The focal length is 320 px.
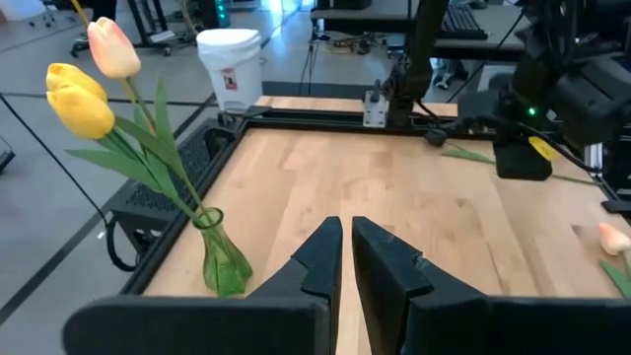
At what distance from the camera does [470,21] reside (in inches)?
46.05

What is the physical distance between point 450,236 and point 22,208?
99.14 inches

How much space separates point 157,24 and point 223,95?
3.007 m

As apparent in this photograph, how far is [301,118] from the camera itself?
0.812 m

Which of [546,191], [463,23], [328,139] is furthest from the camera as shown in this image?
[463,23]

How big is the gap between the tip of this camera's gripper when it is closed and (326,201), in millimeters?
475

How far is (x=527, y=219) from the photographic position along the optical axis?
1.742 ft

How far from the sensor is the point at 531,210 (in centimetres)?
54.5

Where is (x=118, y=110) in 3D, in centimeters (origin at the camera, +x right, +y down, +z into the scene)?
(-192.0, -67.4, 305.2)

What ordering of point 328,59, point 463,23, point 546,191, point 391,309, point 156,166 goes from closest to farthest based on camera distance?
point 391,309 → point 156,166 → point 546,191 → point 463,23 → point 328,59

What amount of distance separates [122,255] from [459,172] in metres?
1.517

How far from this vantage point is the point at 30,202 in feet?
6.590

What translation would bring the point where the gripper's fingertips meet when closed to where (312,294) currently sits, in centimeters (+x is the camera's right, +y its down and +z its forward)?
(-1.1, 0.2, -5.0)

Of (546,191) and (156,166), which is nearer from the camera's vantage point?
(156,166)

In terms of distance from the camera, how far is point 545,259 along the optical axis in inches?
18.37

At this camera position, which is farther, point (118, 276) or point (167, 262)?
point (118, 276)

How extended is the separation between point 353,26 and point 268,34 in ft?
11.718

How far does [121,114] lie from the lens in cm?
299.7

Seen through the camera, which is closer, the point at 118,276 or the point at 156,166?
the point at 156,166

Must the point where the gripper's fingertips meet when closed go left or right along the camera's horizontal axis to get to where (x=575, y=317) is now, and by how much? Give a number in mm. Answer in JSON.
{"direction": "right", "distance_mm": 18}

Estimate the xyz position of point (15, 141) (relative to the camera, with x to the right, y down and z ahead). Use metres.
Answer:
(-2.507, -0.327, 2.618)

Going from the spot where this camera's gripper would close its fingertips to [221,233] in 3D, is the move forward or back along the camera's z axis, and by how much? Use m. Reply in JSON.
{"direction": "forward", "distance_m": 0.283}

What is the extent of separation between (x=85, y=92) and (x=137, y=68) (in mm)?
61

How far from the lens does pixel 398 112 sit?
0.721 meters

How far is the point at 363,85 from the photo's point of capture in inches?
121.47

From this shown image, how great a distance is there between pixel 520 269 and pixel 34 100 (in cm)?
437.4

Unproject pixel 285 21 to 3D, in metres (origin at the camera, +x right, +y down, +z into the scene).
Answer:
(-0.513, -2.498, 4.975)
